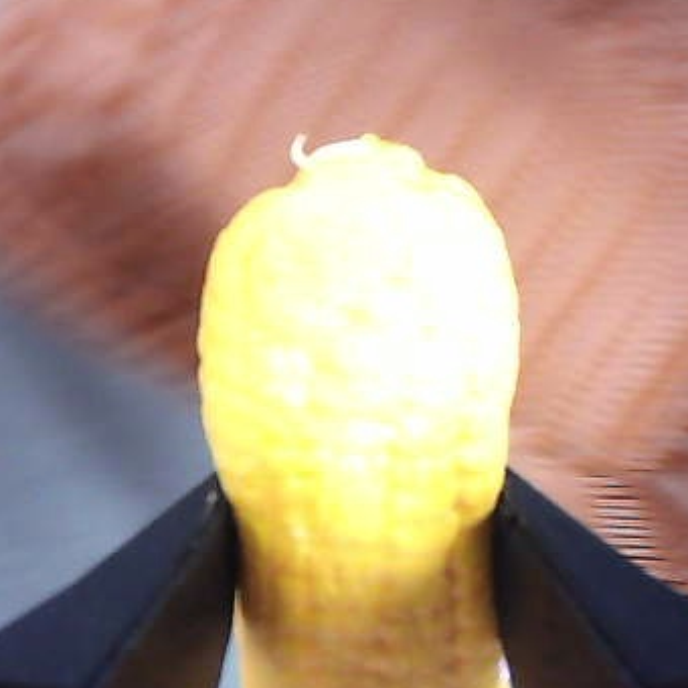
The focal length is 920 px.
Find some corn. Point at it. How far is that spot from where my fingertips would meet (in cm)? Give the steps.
Where the fingertips would meet: at (362, 497), depth: about 13.3 cm
Corn: at (359, 314), depth: about 10.4 cm
Ahead = object depth - fingertip depth = 10.4 - 13.3 = -2.9 cm
Right of the fingertips: about 0.0 cm
Down from the fingertips: about -2.7 cm
Distance = sqrt(ahead^2 + right^2 + down^2) = sqrt((-2.9)^2 + 0.0^2 + (-2.7)^2) = 4.0 cm
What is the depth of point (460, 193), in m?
0.12
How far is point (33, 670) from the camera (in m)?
0.08
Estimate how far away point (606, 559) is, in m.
0.10
